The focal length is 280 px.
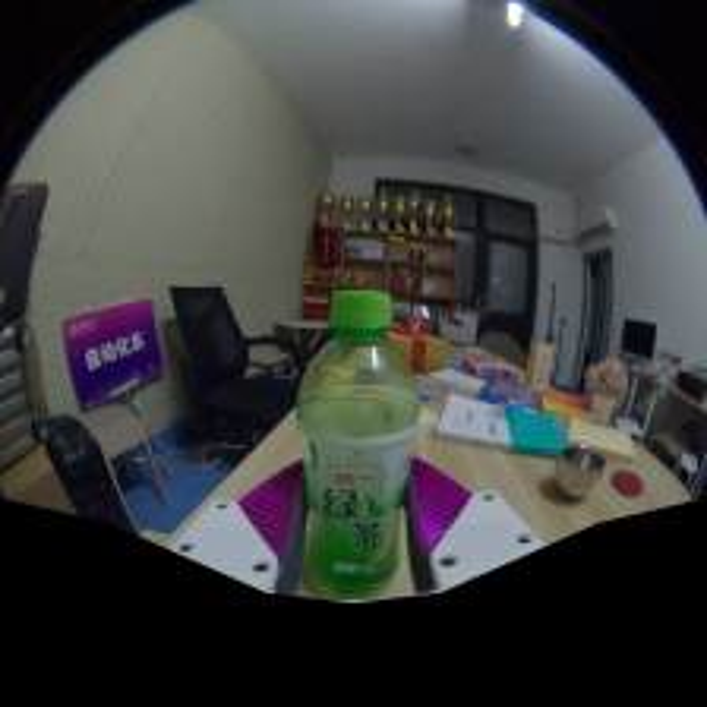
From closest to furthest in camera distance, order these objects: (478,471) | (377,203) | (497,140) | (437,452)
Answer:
(478,471)
(437,452)
(497,140)
(377,203)

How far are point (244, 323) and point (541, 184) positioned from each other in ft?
13.978

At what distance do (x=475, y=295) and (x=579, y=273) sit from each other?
1.831 meters

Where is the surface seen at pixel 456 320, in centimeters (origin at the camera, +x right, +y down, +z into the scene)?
(113.6, -35.6, 295.7)

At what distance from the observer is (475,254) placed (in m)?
3.106

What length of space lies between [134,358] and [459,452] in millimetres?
1401

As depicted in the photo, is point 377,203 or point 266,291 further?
point 377,203

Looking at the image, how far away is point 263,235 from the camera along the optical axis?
213.2cm

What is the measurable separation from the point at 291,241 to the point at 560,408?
2.770m

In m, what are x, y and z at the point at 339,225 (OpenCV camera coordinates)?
(-0.192, -1.521, 3.079)

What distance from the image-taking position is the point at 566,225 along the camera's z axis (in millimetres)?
2761

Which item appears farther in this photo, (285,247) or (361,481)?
(285,247)

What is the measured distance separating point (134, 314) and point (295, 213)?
2.080m

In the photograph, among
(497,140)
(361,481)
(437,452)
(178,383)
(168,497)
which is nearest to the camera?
(361,481)

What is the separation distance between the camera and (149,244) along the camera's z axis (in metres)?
1.024

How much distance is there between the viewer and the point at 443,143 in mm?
2429

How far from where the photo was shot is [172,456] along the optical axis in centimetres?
123.7

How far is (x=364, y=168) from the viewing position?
3.092 metres

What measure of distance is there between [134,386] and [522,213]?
4.399m

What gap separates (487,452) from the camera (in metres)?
0.384

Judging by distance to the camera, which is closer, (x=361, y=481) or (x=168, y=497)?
(x=361, y=481)

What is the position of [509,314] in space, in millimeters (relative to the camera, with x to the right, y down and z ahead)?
(2001, -491, 3154)

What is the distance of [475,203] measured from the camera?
2983 mm
